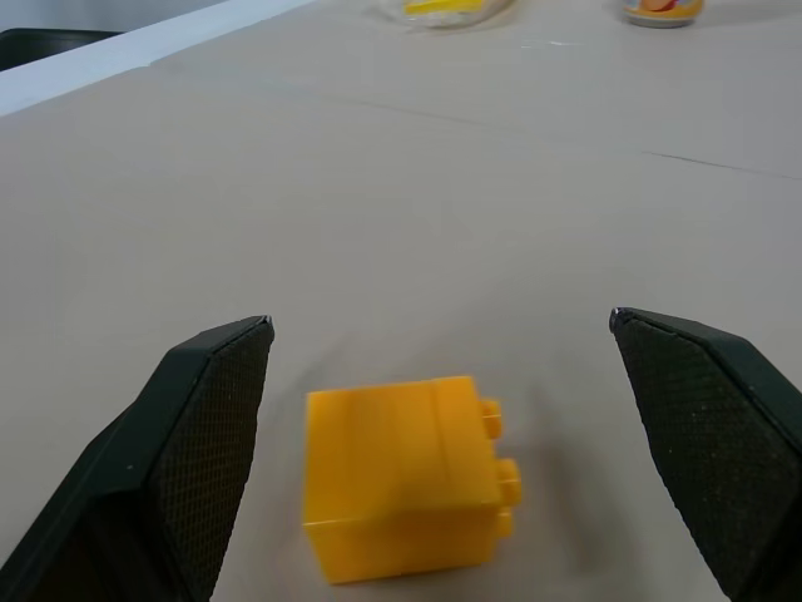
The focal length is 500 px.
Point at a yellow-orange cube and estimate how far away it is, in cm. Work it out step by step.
Pixel: (406, 475)
Endpoints: (305, 490), (518, 467)
Span in the image = √((518 - 305)² + (490 - 467)²) = 214 px
Physical span ≈ 4.6 cm
Depth = focal length · physical span / span in the image = 500 · 4.6 / 214 = 10.7 cm
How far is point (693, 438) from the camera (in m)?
0.07
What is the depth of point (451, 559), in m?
0.11
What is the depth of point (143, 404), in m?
0.06
